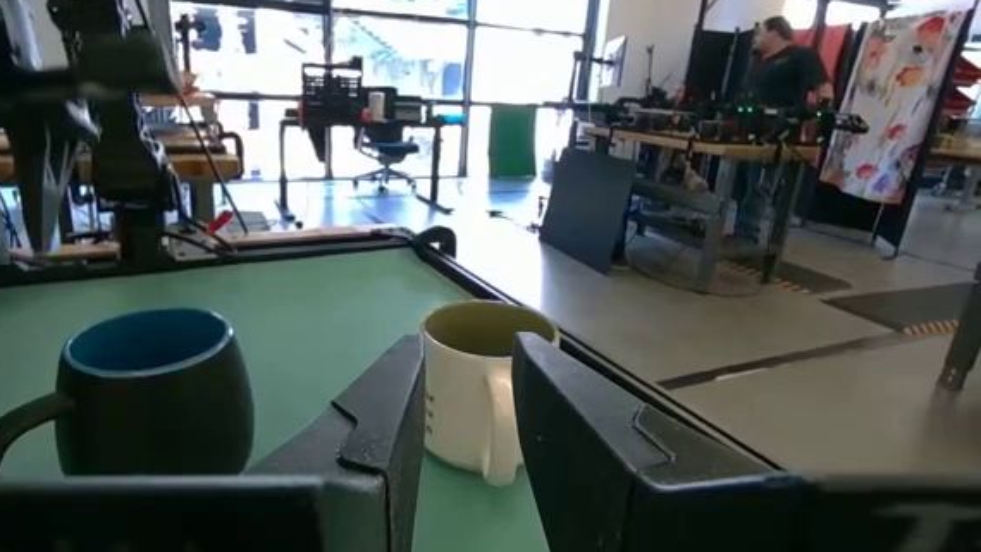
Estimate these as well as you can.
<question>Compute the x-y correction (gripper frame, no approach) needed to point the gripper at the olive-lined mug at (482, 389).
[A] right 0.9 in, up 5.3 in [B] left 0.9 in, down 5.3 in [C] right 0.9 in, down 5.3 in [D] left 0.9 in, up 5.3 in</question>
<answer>C</answer>
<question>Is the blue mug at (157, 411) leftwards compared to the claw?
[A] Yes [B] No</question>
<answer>A</answer>
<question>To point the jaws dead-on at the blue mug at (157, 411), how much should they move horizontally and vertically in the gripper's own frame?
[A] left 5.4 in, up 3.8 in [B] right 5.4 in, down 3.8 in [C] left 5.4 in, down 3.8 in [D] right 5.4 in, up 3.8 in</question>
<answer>C</answer>
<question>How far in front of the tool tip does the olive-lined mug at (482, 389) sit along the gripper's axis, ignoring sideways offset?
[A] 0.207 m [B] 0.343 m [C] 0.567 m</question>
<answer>A</answer>
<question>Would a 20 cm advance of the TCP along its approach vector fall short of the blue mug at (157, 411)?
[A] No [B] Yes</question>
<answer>A</answer>
